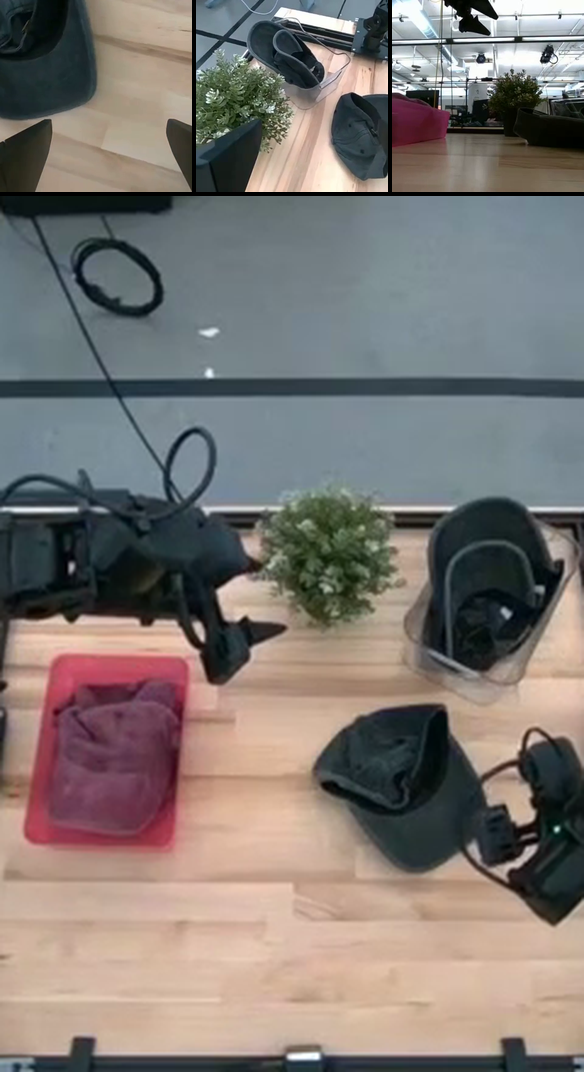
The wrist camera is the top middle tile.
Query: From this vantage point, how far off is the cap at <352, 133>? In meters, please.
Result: Depth: 0.404 meters.
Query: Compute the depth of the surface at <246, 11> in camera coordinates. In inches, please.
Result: Approximately 95.5 inches.
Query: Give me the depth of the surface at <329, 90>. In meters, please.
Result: About 0.505 meters from the camera.
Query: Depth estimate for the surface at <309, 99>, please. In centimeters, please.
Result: Looks like 47.3 centimeters.
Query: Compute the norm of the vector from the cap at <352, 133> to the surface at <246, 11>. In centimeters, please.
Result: Roughly 249.5 centimeters in a straight line.
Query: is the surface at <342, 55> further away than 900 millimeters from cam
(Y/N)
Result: N
